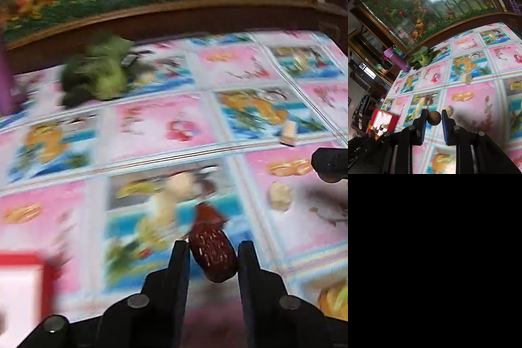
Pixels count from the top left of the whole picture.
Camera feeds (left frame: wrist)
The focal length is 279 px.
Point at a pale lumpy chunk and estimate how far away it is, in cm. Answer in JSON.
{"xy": [281, 196], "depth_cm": 23.8}
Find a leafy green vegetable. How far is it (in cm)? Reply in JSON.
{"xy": [99, 73], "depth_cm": 34.7}
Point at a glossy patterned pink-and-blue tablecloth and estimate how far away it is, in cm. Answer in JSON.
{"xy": [170, 136], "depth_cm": 31.6}
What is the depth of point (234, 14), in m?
1.106
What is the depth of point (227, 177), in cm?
26.8
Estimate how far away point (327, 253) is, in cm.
20.8
